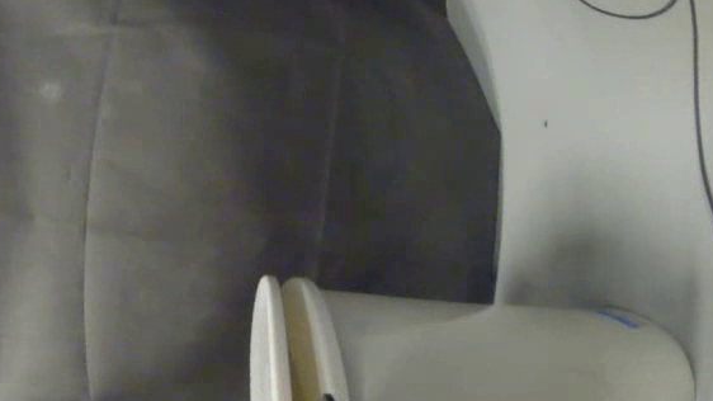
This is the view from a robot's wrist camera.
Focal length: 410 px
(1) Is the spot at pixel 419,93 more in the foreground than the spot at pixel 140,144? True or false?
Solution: False.
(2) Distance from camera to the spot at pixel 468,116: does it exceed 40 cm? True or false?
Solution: True.
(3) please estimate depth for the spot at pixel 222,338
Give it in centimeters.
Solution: About 52.1 cm.
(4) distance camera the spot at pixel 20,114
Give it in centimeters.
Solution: About 43.1 cm.
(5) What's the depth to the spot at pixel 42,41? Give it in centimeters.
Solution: About 42.5 cm.
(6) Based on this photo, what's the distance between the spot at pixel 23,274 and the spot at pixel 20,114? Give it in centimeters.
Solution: About 27.3 cm.
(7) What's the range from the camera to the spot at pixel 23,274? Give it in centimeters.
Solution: About 44.3 cm.
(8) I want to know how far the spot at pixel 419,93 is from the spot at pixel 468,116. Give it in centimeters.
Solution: About 9.3 cm.
